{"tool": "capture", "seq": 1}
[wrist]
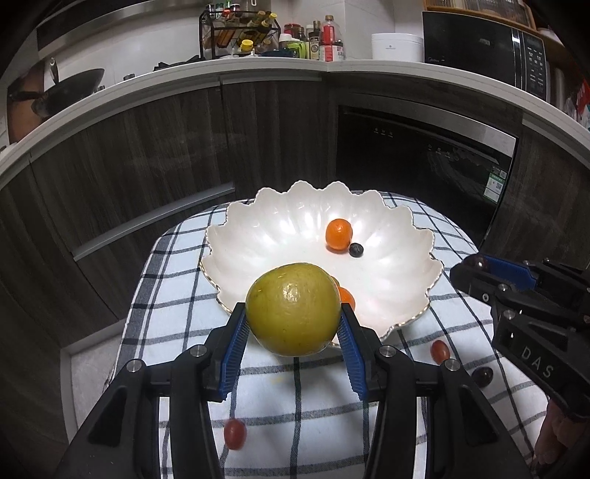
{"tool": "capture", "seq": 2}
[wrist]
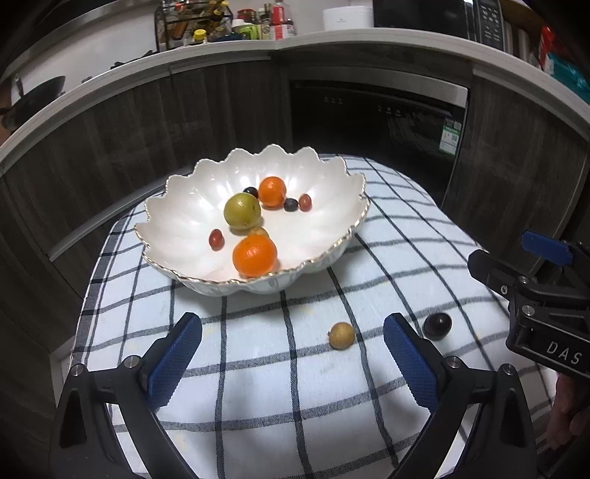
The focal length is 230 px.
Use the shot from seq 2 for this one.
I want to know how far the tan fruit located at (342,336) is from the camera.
17.4 centimetres.
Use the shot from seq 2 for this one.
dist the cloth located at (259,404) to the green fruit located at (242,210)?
21.3 centimetres.
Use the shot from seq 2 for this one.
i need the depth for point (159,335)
19.4 centimetres.
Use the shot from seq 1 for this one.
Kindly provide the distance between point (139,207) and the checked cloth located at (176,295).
43.3 centimetres.
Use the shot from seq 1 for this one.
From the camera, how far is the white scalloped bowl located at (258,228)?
33.7 centimetres.
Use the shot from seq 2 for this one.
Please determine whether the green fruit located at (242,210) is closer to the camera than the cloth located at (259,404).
No.
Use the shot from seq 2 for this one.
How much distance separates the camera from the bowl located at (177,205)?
29.9 centimetres.
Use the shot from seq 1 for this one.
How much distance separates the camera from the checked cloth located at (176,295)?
27.3 centimetres.
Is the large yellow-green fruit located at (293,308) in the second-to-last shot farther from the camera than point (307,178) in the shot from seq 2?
No.
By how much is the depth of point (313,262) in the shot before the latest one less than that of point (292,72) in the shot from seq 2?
29.8 centimetres.
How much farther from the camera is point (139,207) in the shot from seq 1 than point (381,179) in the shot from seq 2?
15.0 centimetres.
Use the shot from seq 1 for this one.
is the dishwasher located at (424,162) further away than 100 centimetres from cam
No.
